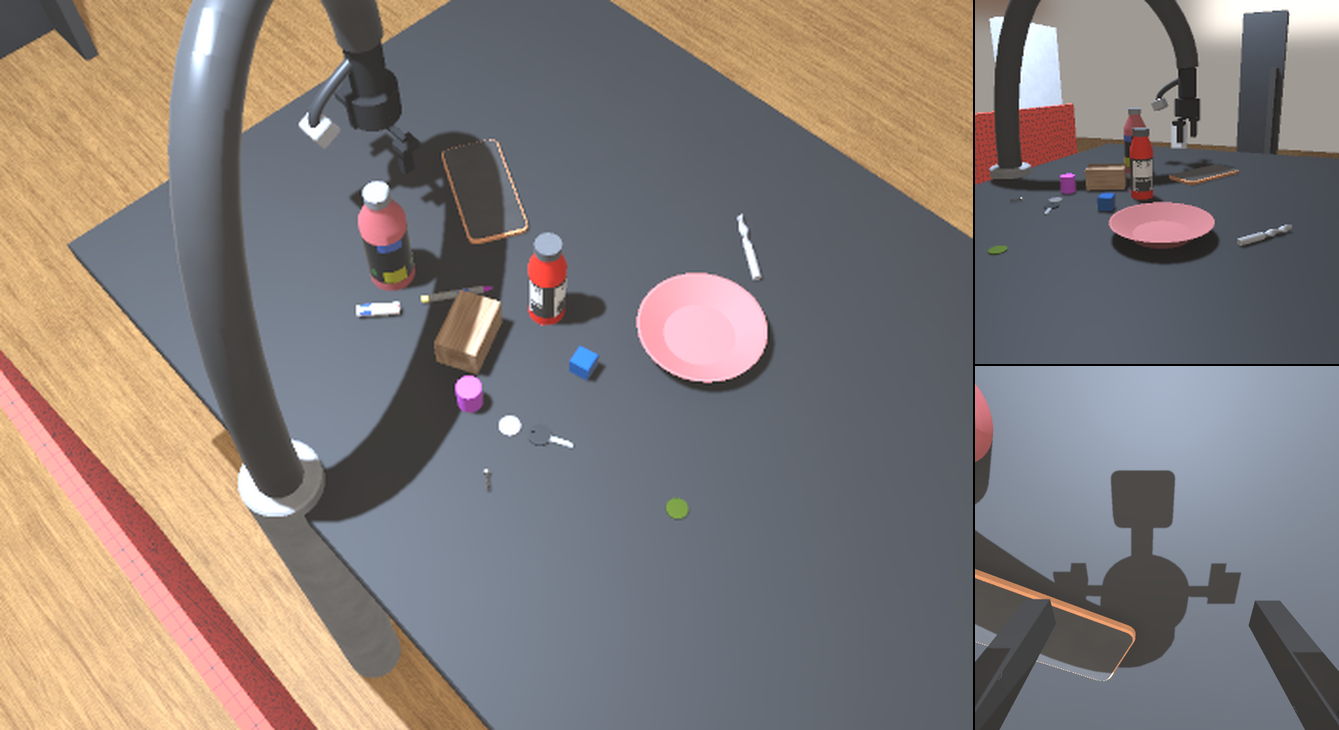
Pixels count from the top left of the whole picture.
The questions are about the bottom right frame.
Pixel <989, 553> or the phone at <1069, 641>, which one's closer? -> Pixel <989, 553>, it seems.
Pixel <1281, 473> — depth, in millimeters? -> Pixel <1281, 473> sits about 133 mm away.
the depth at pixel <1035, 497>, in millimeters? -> Around 134 mm.
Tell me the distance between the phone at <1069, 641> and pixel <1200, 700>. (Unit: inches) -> approx 6.4 in
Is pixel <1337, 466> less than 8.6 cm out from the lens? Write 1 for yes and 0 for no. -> 0
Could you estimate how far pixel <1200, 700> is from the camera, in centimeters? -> Roughly 24.0 cm from the viewpoint.
